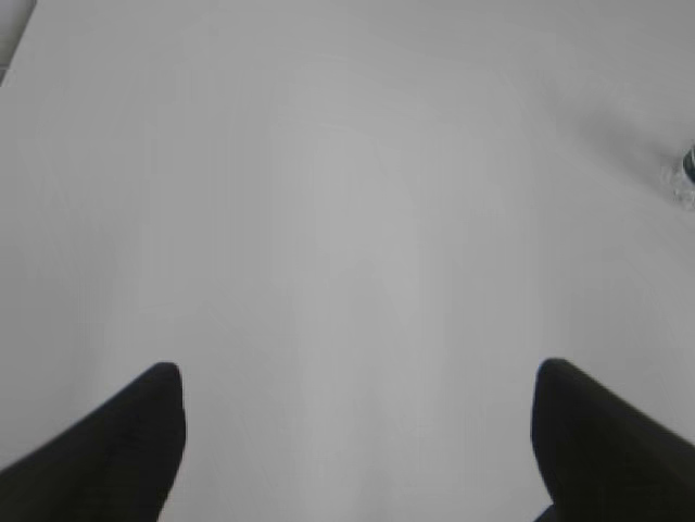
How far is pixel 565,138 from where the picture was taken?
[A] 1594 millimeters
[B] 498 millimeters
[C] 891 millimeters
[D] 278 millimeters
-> B
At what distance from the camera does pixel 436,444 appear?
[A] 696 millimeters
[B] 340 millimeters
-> B
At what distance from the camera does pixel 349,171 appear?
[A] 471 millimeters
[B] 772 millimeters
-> A
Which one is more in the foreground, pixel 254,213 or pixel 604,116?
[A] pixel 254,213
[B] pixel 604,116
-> A
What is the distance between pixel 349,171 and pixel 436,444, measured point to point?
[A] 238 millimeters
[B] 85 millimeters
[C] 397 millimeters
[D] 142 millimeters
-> A
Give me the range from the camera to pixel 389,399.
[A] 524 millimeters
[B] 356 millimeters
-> B
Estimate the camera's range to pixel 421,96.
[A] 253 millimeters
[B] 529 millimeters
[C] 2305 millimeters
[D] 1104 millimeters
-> B
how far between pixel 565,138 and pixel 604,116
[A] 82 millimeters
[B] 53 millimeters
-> B
